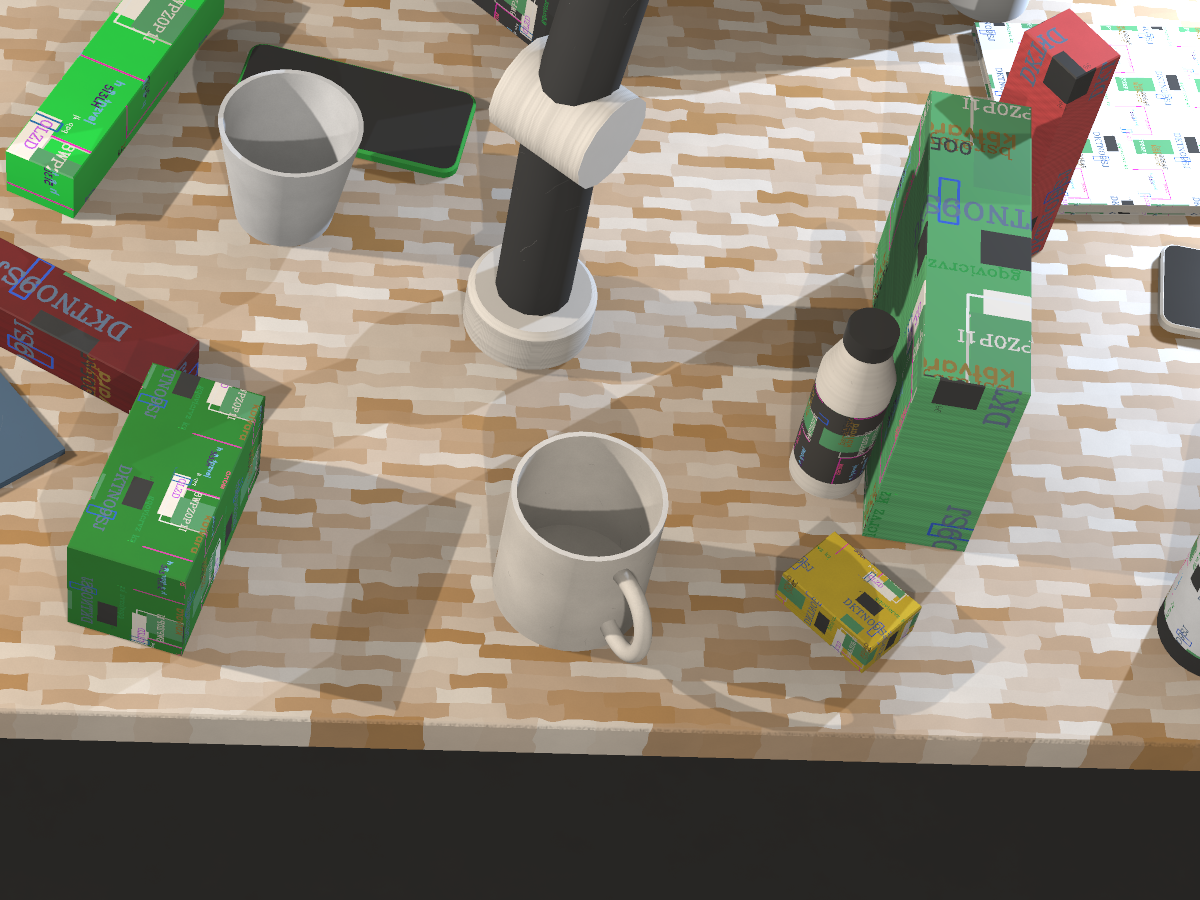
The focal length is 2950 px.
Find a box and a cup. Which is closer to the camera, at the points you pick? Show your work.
Box: at (953, 320), depth ≈ 163.1 cm
Cup: at (288, 141), depth ≈ 180.9 cm
Depths: 163.1 < 180.9
Closer: box
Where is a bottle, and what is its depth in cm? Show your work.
Location: (846, 406)
Edge pixels: (812, 391), (884, 415)
Span in the image = sqrt((884 - 812)^2 + (415 - 391)^2) = 76 px
True span ≈ 4.3 cm
Depth = focal length * true span / span in the image = 2950 * 4.3 / 76 = 166.9 cm
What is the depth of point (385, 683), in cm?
162.1
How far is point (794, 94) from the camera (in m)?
1.932
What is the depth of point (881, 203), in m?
1.886
